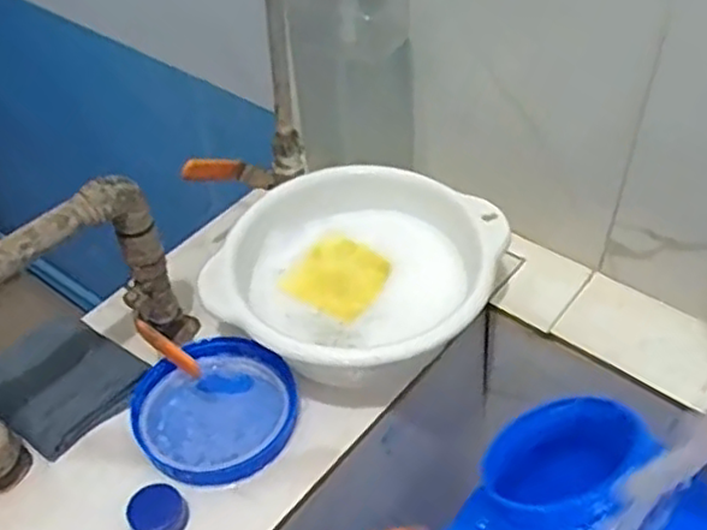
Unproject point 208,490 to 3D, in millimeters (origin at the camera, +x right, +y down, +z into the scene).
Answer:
(-103, 161, 518)

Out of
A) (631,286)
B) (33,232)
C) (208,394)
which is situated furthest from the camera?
(631,286)

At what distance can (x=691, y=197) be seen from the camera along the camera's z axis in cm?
54.8

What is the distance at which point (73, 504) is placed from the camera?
52.1cm

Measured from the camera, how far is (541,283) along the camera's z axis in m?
0.64

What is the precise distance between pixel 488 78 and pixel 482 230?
134mm

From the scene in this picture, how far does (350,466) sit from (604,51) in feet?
1.16

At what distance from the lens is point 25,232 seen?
475 millimetres

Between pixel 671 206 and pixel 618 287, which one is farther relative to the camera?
pixel 618 287

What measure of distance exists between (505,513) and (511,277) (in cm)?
22.4

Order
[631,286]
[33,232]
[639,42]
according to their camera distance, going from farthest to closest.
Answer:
1. [631,286]
2. [639,42]
3. [33,232]

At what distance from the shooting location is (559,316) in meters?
0.61

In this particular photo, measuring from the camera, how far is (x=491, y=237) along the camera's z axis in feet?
1.87

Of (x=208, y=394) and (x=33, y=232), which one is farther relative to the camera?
(x=208, y=394)

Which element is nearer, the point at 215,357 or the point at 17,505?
the point at 17,505

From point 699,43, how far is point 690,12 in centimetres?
2.0

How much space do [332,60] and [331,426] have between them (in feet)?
0.97

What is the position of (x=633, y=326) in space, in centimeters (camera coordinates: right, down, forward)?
(23.2, 5.2, 61.2)

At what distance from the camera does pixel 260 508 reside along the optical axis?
0.51 m

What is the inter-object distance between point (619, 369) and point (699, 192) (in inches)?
5.79

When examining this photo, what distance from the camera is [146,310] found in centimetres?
57.1

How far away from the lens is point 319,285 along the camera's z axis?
0.60 m

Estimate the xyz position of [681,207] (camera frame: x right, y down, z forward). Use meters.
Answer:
(0.244, -0.042, 0.558)
